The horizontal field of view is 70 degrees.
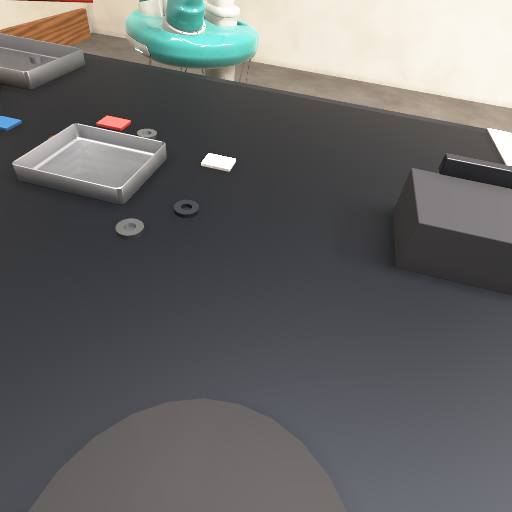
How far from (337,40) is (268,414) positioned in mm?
4270

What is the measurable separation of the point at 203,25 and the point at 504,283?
133.9cm

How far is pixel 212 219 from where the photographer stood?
24.01 inches

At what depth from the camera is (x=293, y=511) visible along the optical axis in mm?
288

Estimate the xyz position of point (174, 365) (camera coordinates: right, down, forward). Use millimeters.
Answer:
(-91, 123, 411)

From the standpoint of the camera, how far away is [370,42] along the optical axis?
3749 millimetres

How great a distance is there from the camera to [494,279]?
0.534 meters

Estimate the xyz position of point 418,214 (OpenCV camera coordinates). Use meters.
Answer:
(0.230, -0.059, 0.518)

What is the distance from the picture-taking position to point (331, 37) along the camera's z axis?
3.805 metres

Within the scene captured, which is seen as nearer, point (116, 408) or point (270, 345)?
point (116, 408)

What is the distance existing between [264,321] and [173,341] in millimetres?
115

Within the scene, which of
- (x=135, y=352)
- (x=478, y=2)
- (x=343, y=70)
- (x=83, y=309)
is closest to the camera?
(x=135, y=352)

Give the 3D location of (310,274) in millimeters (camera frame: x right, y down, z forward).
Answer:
(80, 27, 538)

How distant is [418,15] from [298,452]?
169.83 inches

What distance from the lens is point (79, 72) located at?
1.040 metres

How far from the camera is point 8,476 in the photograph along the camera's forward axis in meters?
0.320

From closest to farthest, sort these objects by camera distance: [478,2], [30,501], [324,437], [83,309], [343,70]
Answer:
[30,501], [324,437], [83,309], [478,2], [343,70]

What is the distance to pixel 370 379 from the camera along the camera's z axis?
422mm

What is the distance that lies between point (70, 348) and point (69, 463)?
141 mm

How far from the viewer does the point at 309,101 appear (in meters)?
1.048

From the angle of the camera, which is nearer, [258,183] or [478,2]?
[258,183]

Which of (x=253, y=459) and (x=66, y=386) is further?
(x=66, y=386)

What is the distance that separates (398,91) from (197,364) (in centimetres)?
422.1
